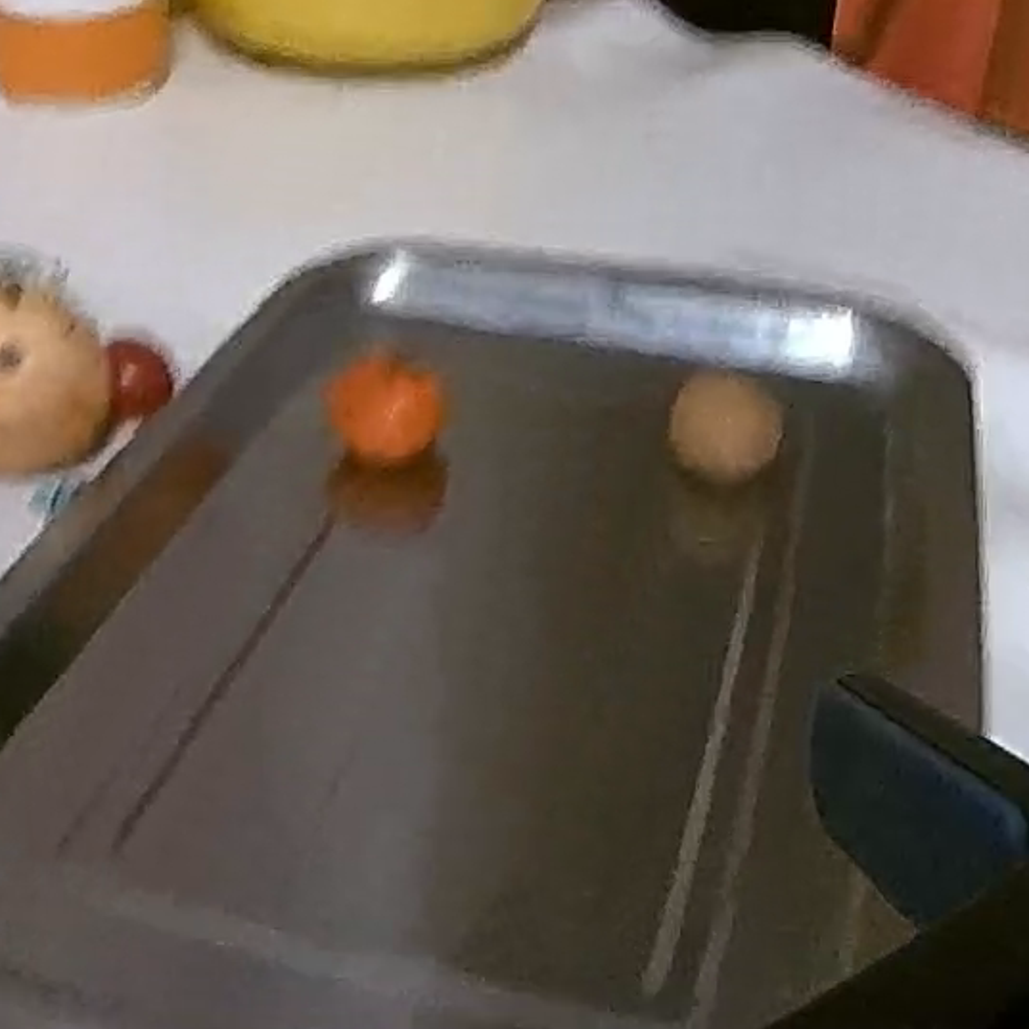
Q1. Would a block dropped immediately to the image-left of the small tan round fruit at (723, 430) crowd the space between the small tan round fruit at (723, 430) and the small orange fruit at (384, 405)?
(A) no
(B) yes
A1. (B)

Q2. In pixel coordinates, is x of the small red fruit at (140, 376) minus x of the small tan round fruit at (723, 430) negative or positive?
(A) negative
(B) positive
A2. (A)

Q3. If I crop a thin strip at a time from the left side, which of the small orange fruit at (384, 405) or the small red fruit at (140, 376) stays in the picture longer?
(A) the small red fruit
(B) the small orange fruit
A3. (B)

